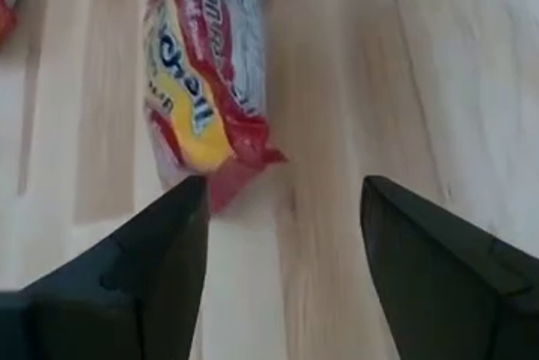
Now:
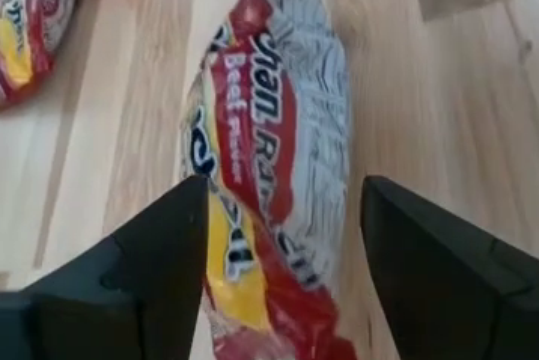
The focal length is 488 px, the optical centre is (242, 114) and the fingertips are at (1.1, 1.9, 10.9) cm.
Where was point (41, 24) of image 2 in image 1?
out of view
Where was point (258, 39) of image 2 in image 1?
out of view
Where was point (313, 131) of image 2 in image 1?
[242, 34]
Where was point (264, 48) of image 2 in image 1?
out of view
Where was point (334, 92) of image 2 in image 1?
[251, 14]
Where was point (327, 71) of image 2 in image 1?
[245, 0]
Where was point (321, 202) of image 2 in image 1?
[251, 79]
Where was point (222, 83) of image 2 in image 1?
[181, 0]
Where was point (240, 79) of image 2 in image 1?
out of view
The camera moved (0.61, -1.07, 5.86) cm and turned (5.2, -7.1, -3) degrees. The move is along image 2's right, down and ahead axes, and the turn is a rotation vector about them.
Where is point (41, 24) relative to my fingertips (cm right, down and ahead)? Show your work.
Same point in image 1: out of view, so can't triangulate
Estimated depth ≈ 32.1 cm
Right of the camera = (x − centre x) × depth ÷ focal length = (41 − 242) × 32.1 ÷ 488 = -13.2 cm
Down from the camera = (y − centre y) × depth ÷ focal length = (24 − 114) × 32.1 ÷ 488 = -5.9 cm
Offset = (right, down, depth) − fingertips = (-13.2, -5.9, 32.1) − (1.1, 1.9, 10.9) = (-14.3, -7.8, 21.2) cm
Would closing now pinch that exact spot? no
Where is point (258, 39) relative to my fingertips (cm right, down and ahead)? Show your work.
Same point in image 1: out of view, so can't triangulate
Estimated depth ≈ 12.9 cm
Right of the camera = (x − centre x) × depth ÷ focal length = (258 − 242) × 12.9 ÷ 488 = 0.4 cm
Down from the camera = (y − centre y) × depth ÷ focal length = (39 − 114) × 12.9 ÷ 488 = -2.0 cm
Offset = (right, down, depth) − fingertips = (0.4, -2.0, 12.9) − (1.1, 1.9, 10.9) = (-0.7, -3.9, 2.0) cm
Would closing now pinch that exact spot? no
